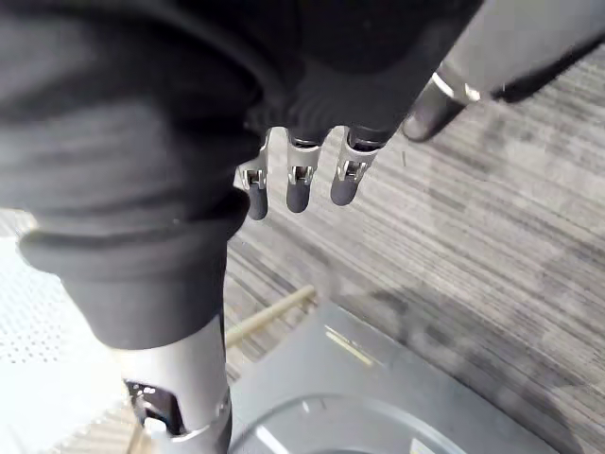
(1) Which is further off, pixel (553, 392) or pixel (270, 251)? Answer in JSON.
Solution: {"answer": "pixel (270, 251)"}
